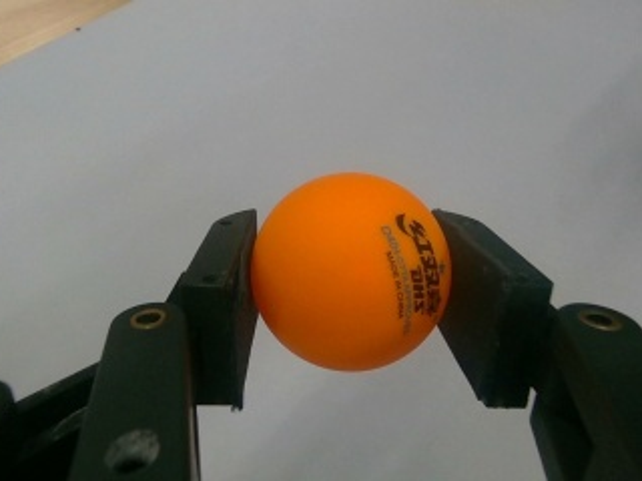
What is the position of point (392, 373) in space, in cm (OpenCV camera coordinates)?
(3.4, 6.3, 20.8)

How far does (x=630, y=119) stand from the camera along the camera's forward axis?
0.310 meters

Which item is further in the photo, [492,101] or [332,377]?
[492,101]

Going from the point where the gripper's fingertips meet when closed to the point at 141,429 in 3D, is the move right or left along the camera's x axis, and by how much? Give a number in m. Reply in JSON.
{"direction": "left", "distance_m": 0.025}

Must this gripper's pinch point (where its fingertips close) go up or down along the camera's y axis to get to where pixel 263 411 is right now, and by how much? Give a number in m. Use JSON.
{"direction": "down", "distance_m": 0.069}

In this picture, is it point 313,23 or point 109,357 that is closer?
point 109,357

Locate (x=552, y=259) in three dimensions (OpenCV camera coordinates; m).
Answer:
(0.130, 0.011, 0.250)

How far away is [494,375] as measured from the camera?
0.080 metres

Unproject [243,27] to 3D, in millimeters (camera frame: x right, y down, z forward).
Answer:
(-55, -152, 305)

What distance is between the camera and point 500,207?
262 millimetres

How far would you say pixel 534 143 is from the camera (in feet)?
0.949

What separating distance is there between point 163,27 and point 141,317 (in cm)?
28.8

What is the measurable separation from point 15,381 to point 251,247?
0.162 m

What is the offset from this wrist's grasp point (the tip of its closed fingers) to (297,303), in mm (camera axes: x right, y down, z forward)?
(-8, 5, -31)

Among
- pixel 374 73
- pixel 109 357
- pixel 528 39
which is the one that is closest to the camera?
pixel 109 357

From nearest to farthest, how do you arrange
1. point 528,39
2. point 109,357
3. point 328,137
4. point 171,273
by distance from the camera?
point 109,357
point 171,273
point 328,137
point 528,39

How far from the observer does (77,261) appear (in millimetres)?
213

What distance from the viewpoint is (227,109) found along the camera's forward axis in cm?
27.0

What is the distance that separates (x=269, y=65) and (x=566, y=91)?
0.210m

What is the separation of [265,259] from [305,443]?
0.133 meters

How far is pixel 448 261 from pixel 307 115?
0.205 meters

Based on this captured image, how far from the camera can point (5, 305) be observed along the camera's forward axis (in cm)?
19.9

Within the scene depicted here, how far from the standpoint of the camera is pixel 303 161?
0.849 ft

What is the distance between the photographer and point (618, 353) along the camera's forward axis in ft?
0.214

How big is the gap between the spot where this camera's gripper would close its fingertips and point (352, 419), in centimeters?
11.1

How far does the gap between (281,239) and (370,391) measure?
0.140 meters

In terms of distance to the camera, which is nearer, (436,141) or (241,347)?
(241,347)
